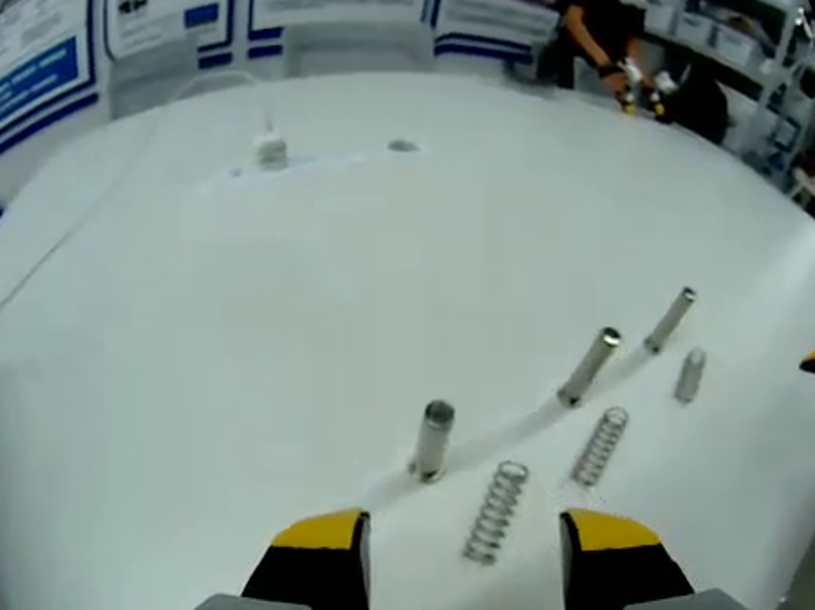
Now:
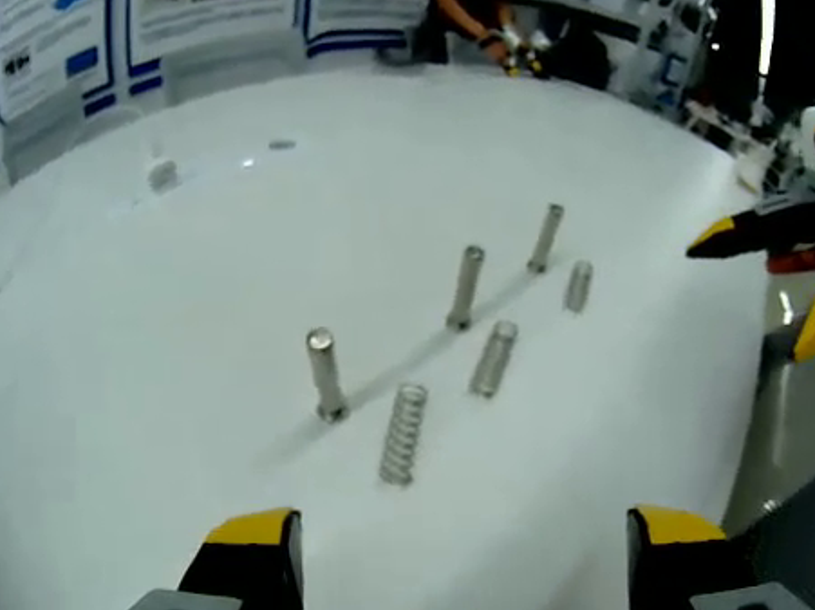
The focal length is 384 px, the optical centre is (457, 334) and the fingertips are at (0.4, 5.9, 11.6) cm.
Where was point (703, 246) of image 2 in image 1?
out of view
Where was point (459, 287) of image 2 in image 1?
[582, 366]
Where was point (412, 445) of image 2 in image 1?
[503, 525]
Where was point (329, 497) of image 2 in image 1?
[409, 561]
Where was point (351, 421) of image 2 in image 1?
[442, 485]
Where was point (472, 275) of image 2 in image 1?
[601, 358]
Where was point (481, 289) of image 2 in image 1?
[602, 370]
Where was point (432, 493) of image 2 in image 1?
[513, 578]
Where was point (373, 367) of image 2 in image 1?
[473, 427]
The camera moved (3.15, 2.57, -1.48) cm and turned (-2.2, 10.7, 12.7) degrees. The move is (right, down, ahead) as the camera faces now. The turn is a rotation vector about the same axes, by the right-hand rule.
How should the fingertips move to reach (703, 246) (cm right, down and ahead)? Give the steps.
Match in image 1: out of view, so can't triangulate
Depth: about 24.6 cm
Right of the camera: about 19.0 cm
Down from the camera: about -6.8 cm
From the fingertips = (right, down, depth) - fingertips = (19.0, -6.8, 24.6) - (0.4, 5.9, 11.6) = (18.6, -12.7, 13.0) cm
Between the fingers? no
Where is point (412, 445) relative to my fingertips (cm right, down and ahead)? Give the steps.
Match in image 1: (503, 525)
Lens distortion: too large to triangulate
Depth: about 19.0 cm
Right of the camera = (x - centre x) * depth / focal length = (412 - 457) * 19.0 / 384 = -2.2 cm
Down from the camera = (y - centre y) * depth / focal length = (445 - 334) * 19.0 / 384 = 5.5 cm
From the fingertips = (right, down, depth) - fingertips = (-2.2, 5.5, 19.0) - (0.4, 5.9, 11.6) = (-2.6, -0.4, 7.4) cm
Between the fingers? no
